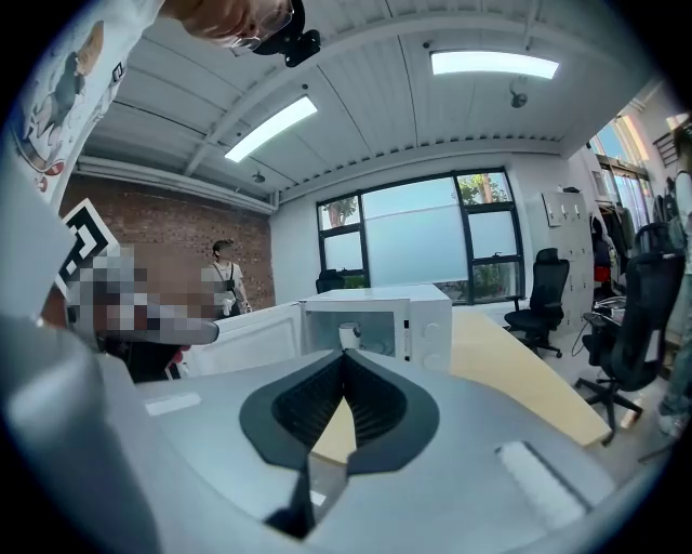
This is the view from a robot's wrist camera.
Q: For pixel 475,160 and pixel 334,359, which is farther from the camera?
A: Pixel 475,160 is the farther one.
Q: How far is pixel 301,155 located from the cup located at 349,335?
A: About 2.63 meters, straight-line.
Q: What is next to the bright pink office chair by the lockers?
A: The office chair by the lockers is black, not pink.
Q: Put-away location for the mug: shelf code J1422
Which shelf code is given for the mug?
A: J1422
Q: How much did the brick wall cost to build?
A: Can't tell from the photo.
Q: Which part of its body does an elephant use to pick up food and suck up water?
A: An elephant uses its trunk.
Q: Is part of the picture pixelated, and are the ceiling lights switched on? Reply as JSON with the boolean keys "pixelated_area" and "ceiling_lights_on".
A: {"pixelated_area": true, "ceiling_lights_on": true}
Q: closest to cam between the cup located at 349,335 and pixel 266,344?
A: Pixel 266,344 is nearer the lens.
